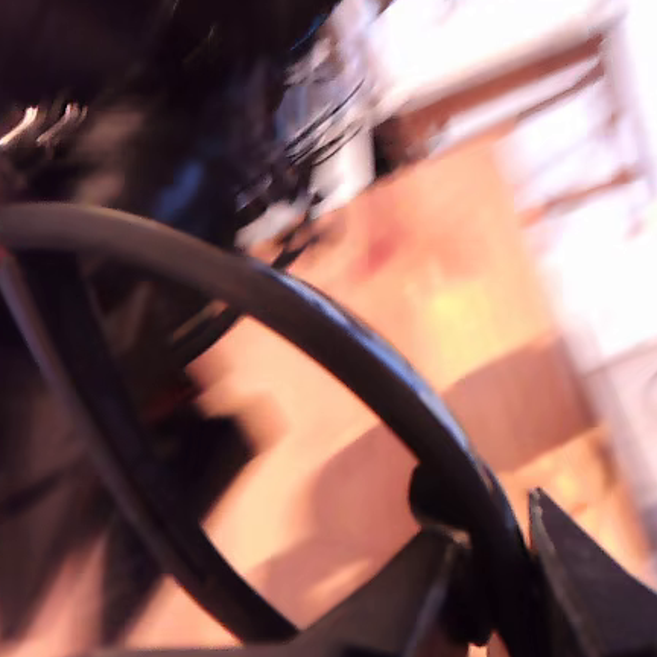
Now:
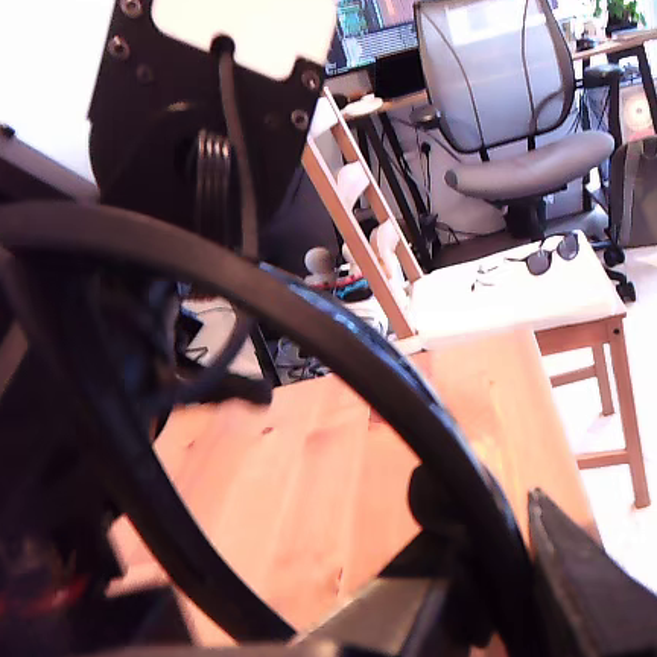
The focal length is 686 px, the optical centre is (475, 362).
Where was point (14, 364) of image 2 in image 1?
moved
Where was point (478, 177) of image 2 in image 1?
out of view
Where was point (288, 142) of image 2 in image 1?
moved
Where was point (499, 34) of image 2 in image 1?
out of view
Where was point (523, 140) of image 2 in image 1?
out of view
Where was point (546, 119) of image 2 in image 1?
out of view
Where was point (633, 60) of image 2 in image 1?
out of view
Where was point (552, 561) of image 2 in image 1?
on the gripper
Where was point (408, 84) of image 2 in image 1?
out of view
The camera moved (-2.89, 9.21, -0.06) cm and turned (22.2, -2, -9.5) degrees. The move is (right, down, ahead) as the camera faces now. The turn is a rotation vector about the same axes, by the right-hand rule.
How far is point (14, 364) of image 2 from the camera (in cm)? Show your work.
Match in image 1: it moved, so can't triangulate
Depth by eye ≈ 12.1 cm
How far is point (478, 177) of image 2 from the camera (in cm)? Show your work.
Match in image 1: out of view, so can't triangulate
Depth by eye ≈ 248.0 cm
